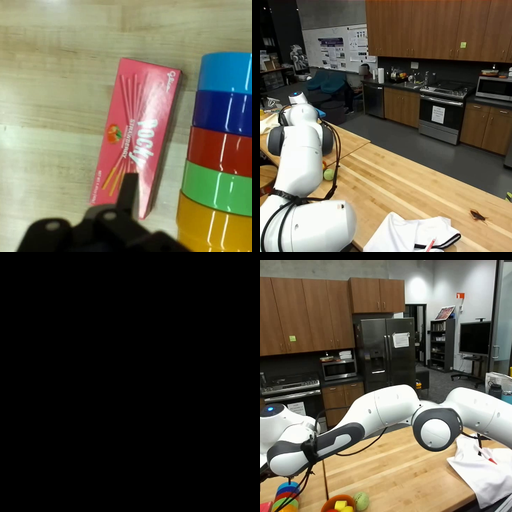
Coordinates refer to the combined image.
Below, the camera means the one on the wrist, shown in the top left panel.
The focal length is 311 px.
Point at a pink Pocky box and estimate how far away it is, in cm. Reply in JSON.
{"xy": [141, 131], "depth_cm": 29.6}
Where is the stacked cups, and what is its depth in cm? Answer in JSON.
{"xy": [243, 155], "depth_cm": 20.2}
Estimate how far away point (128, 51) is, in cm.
32.1
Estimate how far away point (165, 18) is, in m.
0.310
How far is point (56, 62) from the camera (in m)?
0.336
